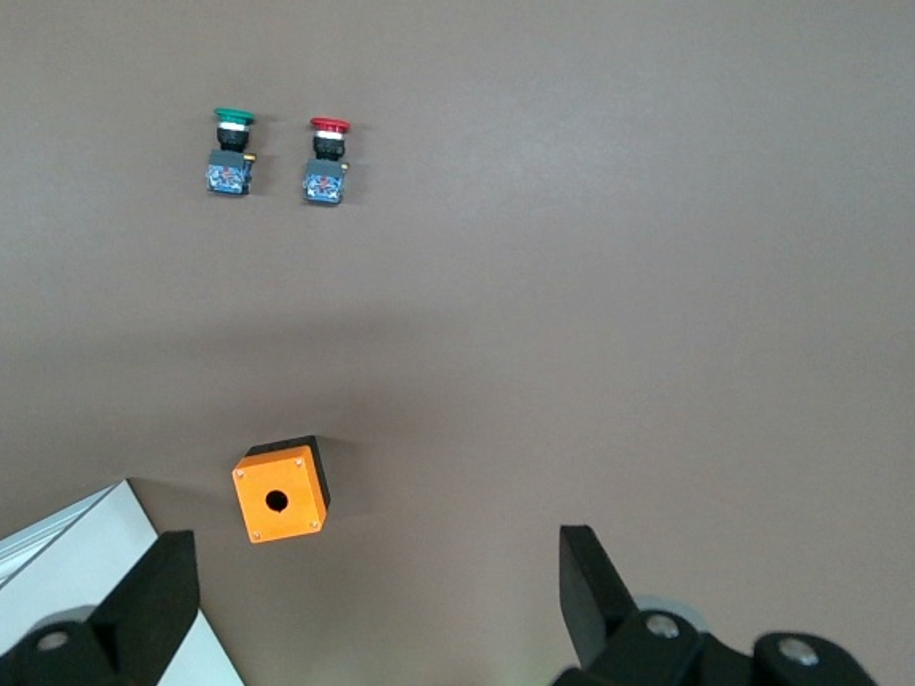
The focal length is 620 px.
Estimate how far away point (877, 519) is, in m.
0.654
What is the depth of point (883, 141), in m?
0.597
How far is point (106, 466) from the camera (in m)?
0.659
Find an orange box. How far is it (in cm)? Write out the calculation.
Pixel: (279, 479)
Opposite edges: (272, 444), (291, 537)
Apparent span = √((291 − 272)² + (537 − 444)²) = 95 px
Real span ≈ 9.2 cm
Distance from the camera = focal length × real span / apparent span = 620 × 9.2 / 95 = 60.0 cm
